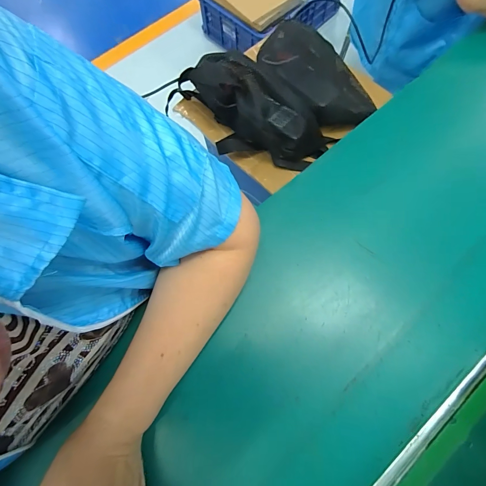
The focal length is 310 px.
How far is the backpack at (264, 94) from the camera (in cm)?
58.7
